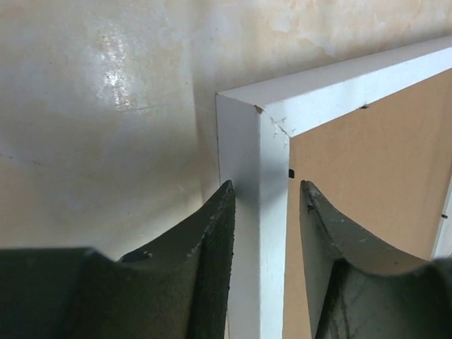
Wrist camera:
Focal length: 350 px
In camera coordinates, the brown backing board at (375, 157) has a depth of 25.2 centimeters.
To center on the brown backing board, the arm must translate right.
